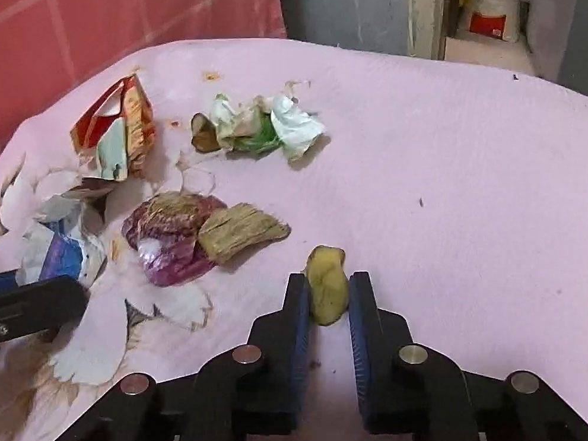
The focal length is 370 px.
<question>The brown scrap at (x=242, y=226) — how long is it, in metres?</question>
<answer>0.029 m</answer>
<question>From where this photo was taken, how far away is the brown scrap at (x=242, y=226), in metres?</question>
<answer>0.135 m</answer>
